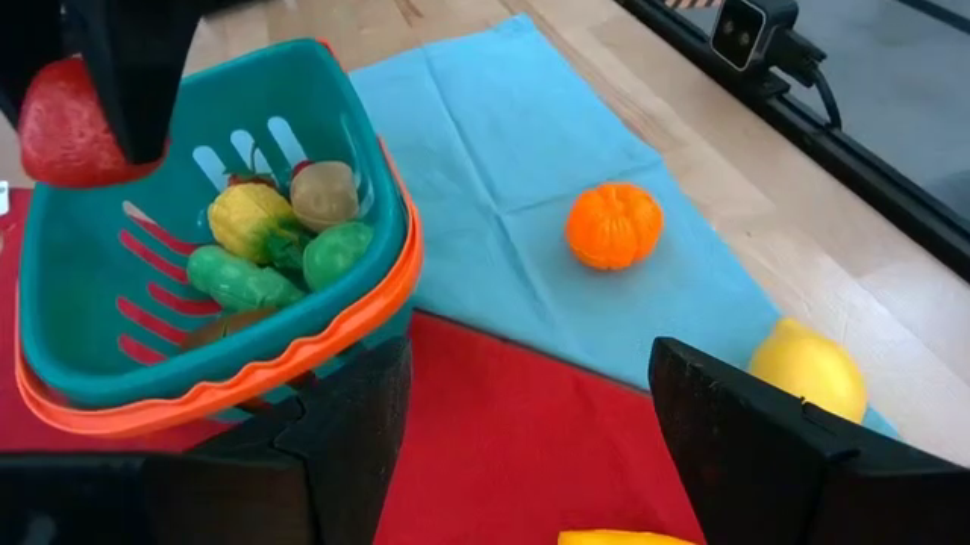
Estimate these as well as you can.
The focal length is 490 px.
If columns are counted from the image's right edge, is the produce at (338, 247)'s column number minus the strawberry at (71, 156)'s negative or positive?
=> Negative
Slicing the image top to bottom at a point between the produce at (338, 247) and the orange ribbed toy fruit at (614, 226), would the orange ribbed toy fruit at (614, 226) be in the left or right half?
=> Right
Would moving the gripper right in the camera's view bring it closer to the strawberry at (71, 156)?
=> No
